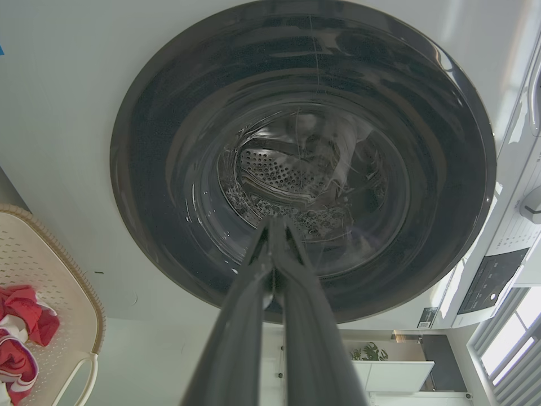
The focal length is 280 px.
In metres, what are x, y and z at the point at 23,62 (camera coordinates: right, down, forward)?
(-0.310, -0.177, 0.338)

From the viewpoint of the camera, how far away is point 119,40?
31.1 cm

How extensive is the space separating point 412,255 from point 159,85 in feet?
1.366

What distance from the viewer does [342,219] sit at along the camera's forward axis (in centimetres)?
45.7

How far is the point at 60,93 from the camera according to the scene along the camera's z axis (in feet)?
1.166

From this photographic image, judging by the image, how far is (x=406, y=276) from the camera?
0.432 metres

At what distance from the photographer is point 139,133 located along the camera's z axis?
1.143 feet

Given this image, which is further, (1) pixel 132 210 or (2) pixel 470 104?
(1) pixel 132 210

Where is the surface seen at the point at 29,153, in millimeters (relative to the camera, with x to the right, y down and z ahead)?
(-366, -76, 409)

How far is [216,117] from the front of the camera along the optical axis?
1.153 ft

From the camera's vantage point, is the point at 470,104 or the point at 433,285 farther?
the point at 433,285

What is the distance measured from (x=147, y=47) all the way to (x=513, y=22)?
381 millimetres

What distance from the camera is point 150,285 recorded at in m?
0.546

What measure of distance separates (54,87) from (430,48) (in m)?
0.445

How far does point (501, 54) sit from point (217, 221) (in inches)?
16.48

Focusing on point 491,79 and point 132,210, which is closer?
point 491,79

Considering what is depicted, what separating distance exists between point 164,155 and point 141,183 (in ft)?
0.192

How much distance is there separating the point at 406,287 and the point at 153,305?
50.2 cm

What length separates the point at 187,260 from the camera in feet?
1.545

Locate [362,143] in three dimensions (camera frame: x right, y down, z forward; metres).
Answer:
(0.126, -0.082, 0.380)

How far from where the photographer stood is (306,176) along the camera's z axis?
0.431 metres
